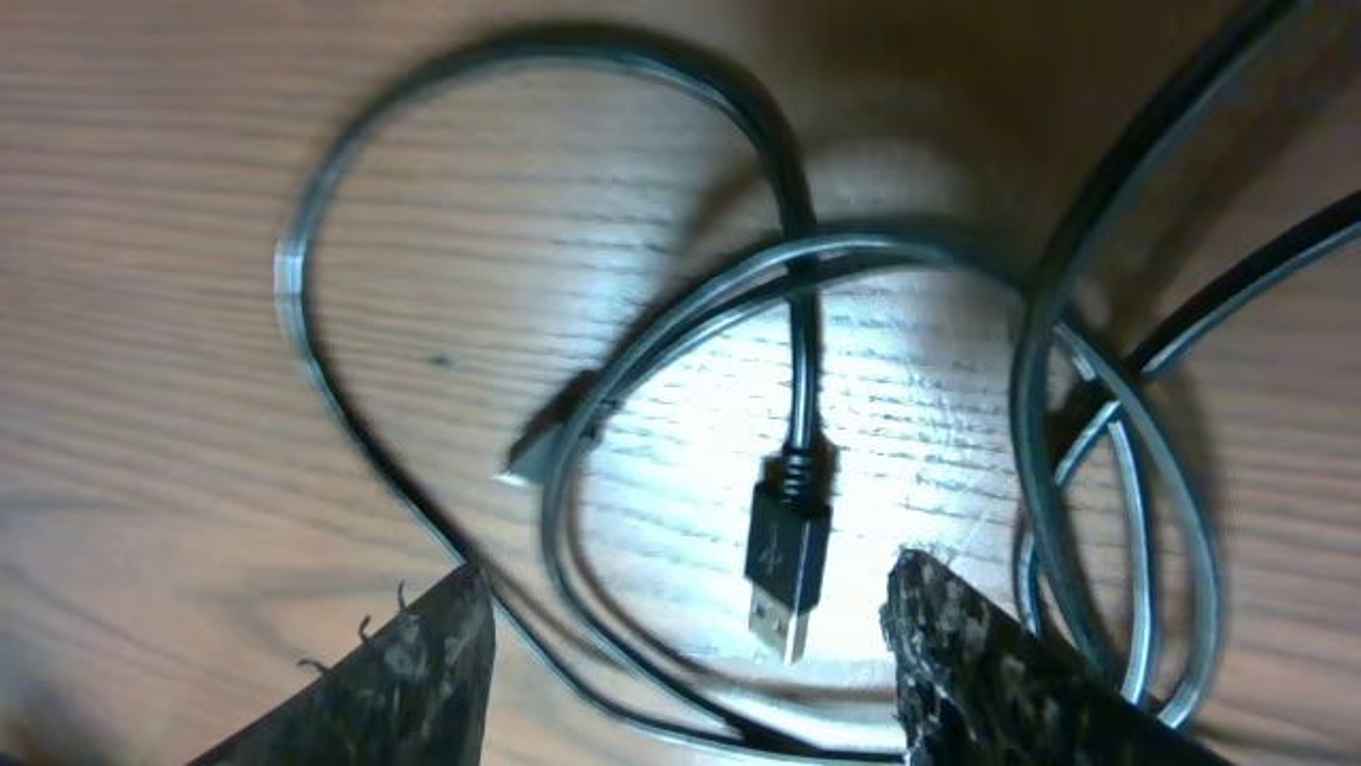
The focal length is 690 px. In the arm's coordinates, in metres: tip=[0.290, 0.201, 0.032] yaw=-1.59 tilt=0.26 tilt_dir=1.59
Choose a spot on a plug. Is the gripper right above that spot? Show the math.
Plug: at (792, 520)
Where the gripper would land: (735, 464)
Gap right in the image ≈ 0.012 m
Gap up in the image ≈ -0.006 m
Image right, in the arm's axes = (cos(yaw), sin(yaw)) = (cos(-1.59), sin(-1.59)) = (-0.019, -1.000)
Image up, in the arm's axes = (-sin(yaw), cos(yaw)) = (1.000, -0.019)
Move = gap right × image right + gap up × image up = 0.012 × (-0.019, -1.000) + (-0.006) × (1.000, -0.019) = (-0.006, -0.012) m
Target = tip + move = (0.290, 0.201) + (-0.006, -0.012) = (0.284, 0.189) m
Distance to move = √((-0.006)² + (-0.012)²) = 0.013 m
Lined up (within 0.02 m)? 0.013 < 0.02, so yes
